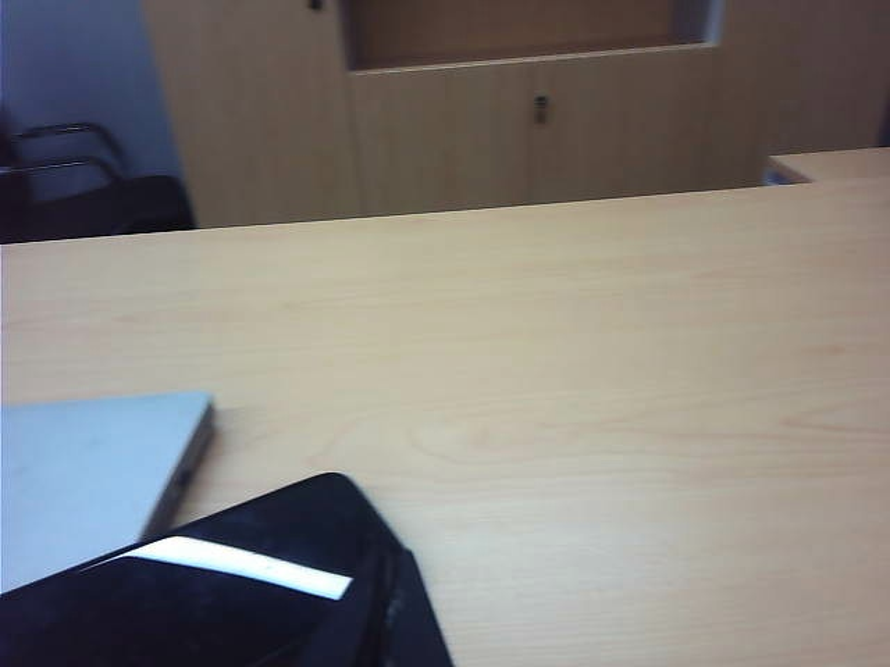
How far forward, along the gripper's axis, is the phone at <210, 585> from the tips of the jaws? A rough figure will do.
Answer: ~0.10m
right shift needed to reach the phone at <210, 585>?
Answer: no
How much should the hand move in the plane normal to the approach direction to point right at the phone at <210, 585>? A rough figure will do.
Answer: left 0.09m, then down 0.14m
